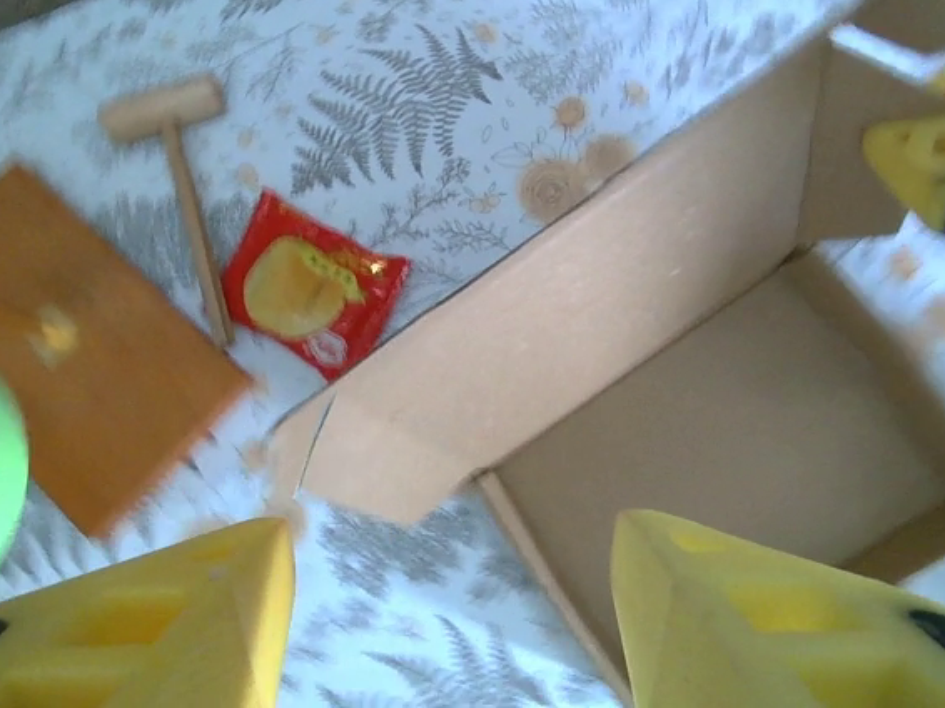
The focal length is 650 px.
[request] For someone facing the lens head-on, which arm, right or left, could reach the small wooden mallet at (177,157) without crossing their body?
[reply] right
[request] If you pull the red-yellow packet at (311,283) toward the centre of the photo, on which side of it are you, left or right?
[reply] right
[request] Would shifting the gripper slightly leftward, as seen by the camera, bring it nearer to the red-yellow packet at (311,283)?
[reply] yes
